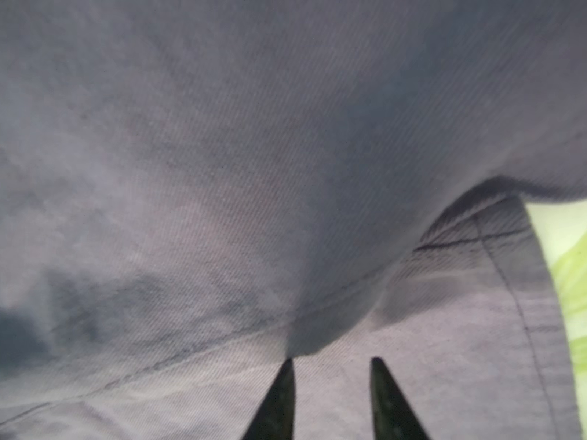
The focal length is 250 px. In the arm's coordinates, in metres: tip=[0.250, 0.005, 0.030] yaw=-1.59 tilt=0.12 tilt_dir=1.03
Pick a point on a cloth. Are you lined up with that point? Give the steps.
Cloth: pixel (256, 178)
Where the gripper would land: (328, 345)
Offset right in the picture ≈ -0.025 m
Offset up in the picture ≈ 0.066 m
Picture right, in the arm's axes = (cos(yaw), sin(yaw)) = (cos(-1.59), sin(-1.59)) = (-0.019, -1.000)
Picture up, in the arm's axes = (-sin(yaw), cos(yaw)) = (1.000, -0.019)
Move = offset right × picture right + offset up × picture up = -0.025 × (-0.019, -1.000) + 0.066 × (1.000, -0.019) = (0.066, 0.024) m
Target = tip + move = (0.250, 0.005) + (0.066, 0.024) = (0.316, 0.029) m
Distance to move = √(0.066² + 0.024²) = 0.070 m
Lined up (within 0.02 m)? 0.070 ≥ 0.02, so no
